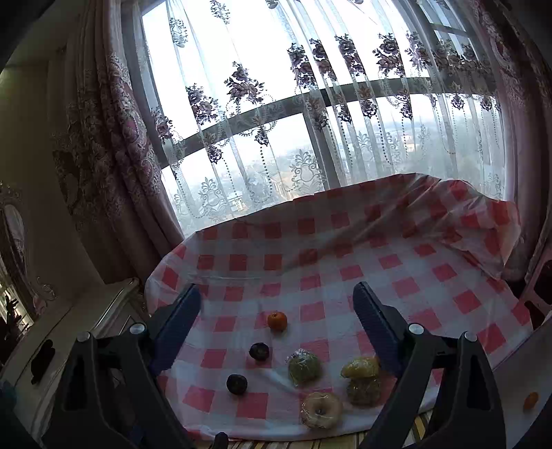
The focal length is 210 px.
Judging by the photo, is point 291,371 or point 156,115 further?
point 156,115

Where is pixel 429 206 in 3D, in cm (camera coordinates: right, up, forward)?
(45.3, 7.0, 51.4)

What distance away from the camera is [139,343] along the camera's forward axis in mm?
60

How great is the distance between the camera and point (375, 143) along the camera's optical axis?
662 millimetres

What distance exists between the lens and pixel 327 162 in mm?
746

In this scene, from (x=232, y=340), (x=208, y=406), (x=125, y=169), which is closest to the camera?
(x=208, y=406)

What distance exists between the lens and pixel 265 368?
351 millimetres

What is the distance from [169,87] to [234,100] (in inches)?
12.93

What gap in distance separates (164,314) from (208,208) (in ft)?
2.60

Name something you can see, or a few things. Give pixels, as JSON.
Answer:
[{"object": "orange", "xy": [530, 401]}]

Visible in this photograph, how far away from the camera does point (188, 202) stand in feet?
2.71

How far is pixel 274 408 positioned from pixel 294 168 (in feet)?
2.44

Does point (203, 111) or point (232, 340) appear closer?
point (232, 340)

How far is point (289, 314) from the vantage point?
1.548 ft

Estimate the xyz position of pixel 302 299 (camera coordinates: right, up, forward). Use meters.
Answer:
(0.062, -0.174, 0.506)

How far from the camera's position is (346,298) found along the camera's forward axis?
0.46m

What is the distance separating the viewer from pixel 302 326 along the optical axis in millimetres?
425

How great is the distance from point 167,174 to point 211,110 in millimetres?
329
